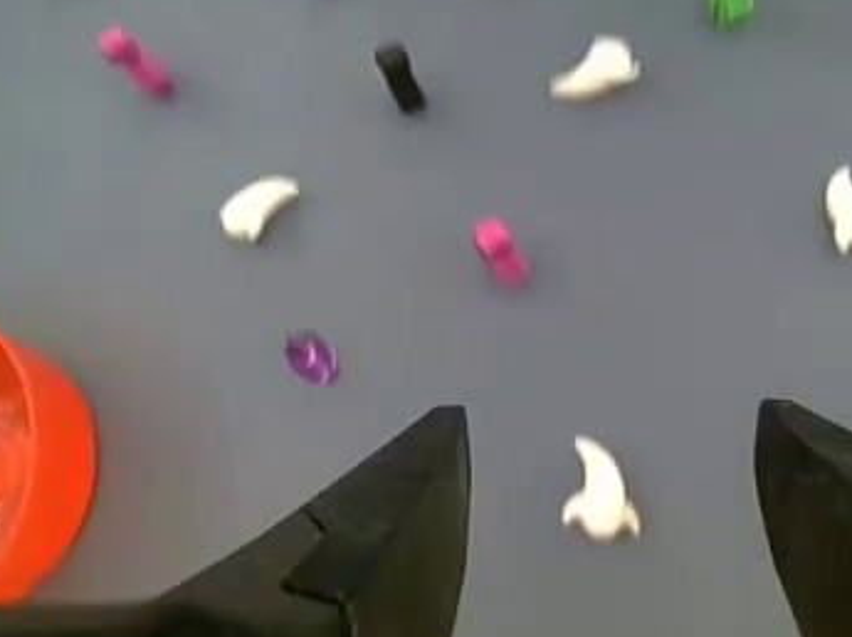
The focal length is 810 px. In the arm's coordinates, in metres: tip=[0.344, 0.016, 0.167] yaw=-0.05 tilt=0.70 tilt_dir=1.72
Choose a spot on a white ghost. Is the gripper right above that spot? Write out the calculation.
White ghost: pixel (596, 490)
Spot straight below the gripper: (649, 534)
Error right in the image ≈ -0.017 m
Error up in the image ≈ 0.013 m
Image right, in the arm's axes = (cos(yaw), sin(yaw)) = (cos(-0.05), sin(-0.05)) = (0.999, -0.050)
Image up, in the arm's axes = (-sin(yaw), cos(yaw)) = (0.050, 0.999)
Move = error right × image right + error up × image up = -0.017 × (0.999, -0.050) + 0.013 × (0.050, 0.999) = (-0.016, 0.014) m
Goal = tip + move = (0.344, 0.016) + (-0.016, 0.014) = (0.328, 0.030) m
Distance to move = √((-0.016)² + 0.014²) = 0.021 m
Lined up (within 0.02 m)? 0.021 ≥ 0.02, so no
